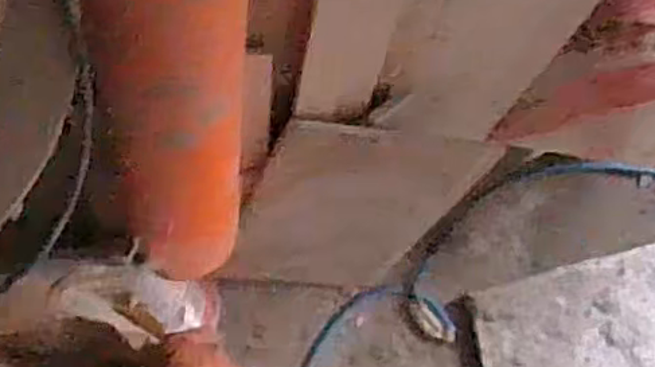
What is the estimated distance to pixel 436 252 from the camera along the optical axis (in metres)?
1.028

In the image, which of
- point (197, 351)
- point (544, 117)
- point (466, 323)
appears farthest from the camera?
point (466, 323)

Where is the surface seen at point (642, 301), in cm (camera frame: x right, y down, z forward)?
(40.5, 15.2, 108.5)

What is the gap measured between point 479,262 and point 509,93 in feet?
0.923

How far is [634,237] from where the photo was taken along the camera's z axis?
1135mm

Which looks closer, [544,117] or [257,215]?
[544,117]

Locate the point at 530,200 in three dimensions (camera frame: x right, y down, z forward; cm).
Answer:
(25.3, 2.1, 103.1)

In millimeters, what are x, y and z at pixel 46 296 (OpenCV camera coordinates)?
(-208, 84, 581)

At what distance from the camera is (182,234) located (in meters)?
0.724

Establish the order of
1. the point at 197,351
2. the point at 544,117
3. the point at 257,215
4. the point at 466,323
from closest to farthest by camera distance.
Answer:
the point at 197,351, the point at 544,117, the point at 257,215, the point at 466,323

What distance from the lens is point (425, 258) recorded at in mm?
1026

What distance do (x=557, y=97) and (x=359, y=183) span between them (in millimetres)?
249

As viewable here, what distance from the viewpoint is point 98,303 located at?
600mm

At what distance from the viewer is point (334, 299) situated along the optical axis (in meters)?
1.017

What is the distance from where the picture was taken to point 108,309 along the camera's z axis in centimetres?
60.3

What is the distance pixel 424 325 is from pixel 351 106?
0.419 m

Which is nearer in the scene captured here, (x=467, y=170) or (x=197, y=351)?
(x=197, y=351)

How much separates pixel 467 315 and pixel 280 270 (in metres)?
0.248

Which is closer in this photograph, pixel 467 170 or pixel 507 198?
pixel 467 170

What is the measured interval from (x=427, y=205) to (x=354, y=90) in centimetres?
28.9

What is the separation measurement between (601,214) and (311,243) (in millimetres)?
397

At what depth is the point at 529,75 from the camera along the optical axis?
2.630 feet

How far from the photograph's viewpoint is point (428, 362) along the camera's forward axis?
104.7 cm
